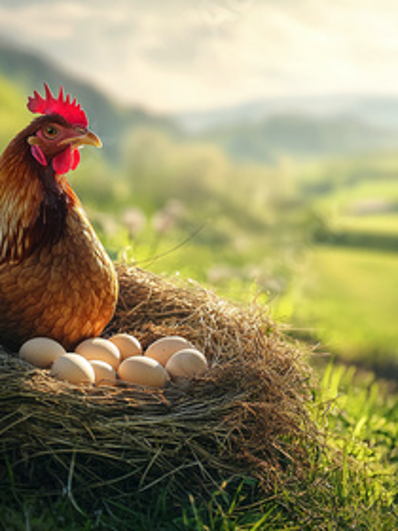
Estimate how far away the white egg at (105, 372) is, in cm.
214.3
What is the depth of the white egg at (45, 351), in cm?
217.2
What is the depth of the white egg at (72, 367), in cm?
205.7
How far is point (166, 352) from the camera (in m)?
2.357
